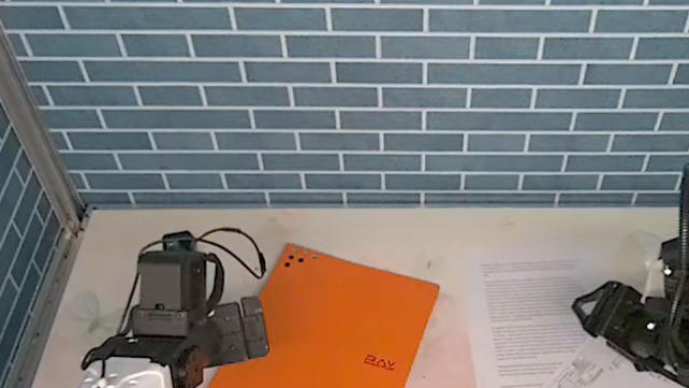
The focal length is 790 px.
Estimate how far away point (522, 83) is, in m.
1.101
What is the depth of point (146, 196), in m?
1.269
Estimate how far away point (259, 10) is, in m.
1.015
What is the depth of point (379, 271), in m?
1.173
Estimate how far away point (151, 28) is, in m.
1.031
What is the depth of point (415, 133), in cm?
117.4
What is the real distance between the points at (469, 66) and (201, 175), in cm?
45.8
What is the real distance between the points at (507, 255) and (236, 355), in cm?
49.6
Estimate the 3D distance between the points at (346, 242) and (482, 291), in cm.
22.1
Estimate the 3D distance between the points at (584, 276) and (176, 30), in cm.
66.2
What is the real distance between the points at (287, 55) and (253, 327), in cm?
40.7
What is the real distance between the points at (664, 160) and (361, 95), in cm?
47.6
